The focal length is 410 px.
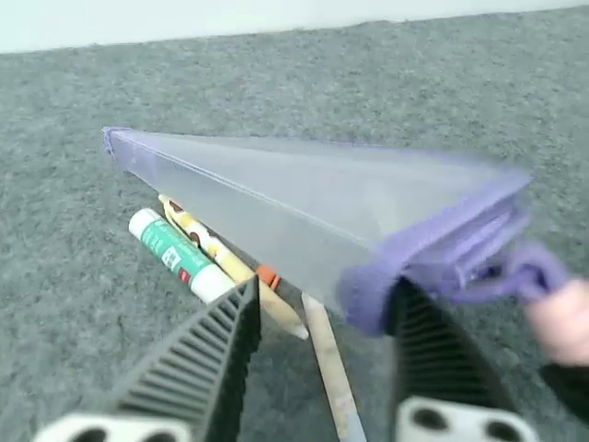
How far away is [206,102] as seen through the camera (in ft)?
1.213

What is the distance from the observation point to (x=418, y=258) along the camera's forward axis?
0.118 m

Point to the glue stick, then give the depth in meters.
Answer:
[170,253], 0.244 meters

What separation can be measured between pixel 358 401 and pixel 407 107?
27.9 cm

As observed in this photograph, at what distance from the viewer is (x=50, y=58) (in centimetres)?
39.1

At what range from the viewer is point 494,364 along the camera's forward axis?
23.4 centimetres

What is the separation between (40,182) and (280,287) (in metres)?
0.185

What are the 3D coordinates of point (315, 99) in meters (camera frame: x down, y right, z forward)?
(-0.113, 0.021, 0.388)

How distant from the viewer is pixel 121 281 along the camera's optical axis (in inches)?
9.70

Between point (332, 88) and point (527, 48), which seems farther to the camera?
point (527, 48)

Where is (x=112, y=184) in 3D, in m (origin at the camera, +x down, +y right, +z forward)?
(-0.026, -0.128, 0.296)

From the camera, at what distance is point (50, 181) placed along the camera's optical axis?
0.959 feet

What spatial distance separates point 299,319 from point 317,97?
9.25 inches

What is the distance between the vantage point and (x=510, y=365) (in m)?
0.234

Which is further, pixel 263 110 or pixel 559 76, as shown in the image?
pixel 559 76

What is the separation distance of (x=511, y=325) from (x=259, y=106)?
262mm

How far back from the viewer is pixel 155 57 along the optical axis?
41.0 centimetres

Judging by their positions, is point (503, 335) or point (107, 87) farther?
point (107, 87)
